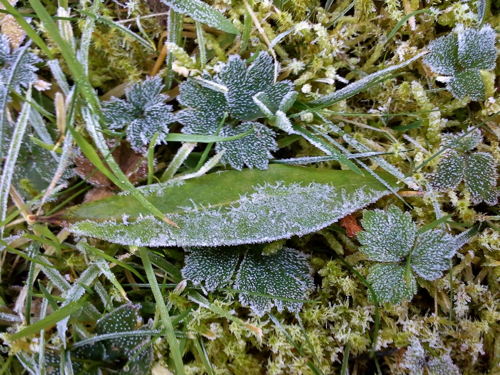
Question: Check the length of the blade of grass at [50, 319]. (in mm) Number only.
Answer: 21

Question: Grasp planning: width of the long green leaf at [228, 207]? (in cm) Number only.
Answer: 1.7

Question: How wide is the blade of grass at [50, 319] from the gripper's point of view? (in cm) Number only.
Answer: 0.3

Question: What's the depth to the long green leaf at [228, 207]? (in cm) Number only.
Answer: 10.7

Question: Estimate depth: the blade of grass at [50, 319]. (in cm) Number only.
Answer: 10.5

